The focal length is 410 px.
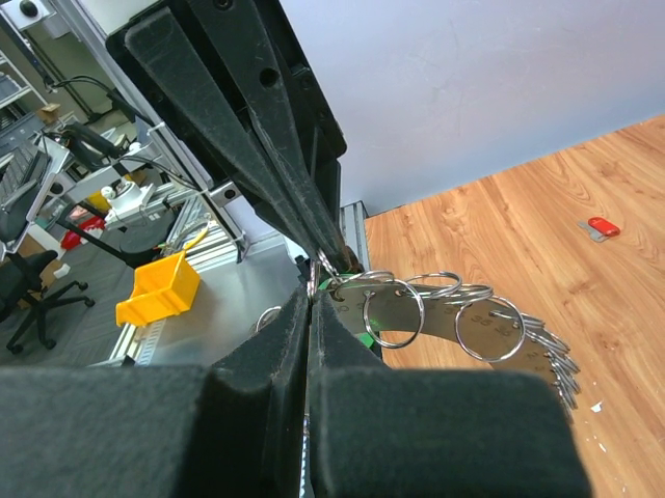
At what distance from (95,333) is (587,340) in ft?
8.964

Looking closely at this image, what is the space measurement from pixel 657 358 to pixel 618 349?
3.5 cm

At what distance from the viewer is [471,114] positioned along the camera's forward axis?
0.780 metres

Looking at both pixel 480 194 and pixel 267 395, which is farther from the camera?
pixel 480 194

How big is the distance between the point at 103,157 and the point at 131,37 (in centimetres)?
128.3

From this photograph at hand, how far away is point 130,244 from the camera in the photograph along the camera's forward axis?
1779 mm

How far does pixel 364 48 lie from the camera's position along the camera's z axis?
705 millimetres

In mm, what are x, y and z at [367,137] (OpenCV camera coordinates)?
(76, -218, 809)

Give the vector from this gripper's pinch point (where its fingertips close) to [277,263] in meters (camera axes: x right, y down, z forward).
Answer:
(-0.103, 0.016, 0.717)

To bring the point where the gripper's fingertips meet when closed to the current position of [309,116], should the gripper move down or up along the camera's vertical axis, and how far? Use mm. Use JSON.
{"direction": "up", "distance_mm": 81}

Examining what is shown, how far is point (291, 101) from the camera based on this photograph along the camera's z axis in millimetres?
169

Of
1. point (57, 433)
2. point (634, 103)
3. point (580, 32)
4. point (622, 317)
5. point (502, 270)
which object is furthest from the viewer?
point (634, 103)

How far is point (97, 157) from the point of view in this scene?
124.2cm

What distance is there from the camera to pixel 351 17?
67.4 centimetres

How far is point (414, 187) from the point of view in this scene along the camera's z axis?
0.882 metres

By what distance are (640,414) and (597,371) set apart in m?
0.055

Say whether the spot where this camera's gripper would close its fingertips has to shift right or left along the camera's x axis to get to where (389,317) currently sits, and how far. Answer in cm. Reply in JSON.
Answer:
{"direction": "right", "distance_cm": 3.1}

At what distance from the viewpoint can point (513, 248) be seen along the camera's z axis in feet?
2.084

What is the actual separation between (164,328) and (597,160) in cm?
89.5

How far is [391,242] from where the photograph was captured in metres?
0.767

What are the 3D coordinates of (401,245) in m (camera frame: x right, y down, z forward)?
(0.133, -0.002, 0.748)

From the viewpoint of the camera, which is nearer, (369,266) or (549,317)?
(549,317)

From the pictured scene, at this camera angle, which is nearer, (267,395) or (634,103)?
(267,395)

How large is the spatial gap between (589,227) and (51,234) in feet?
13.462

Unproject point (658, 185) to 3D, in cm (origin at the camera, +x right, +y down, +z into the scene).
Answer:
(50.2, -9.4, 61.1)

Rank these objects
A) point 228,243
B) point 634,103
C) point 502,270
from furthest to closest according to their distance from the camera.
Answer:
1. point 228,243
2. point 634,103
3. point 502,270

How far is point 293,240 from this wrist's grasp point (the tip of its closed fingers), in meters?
0.048
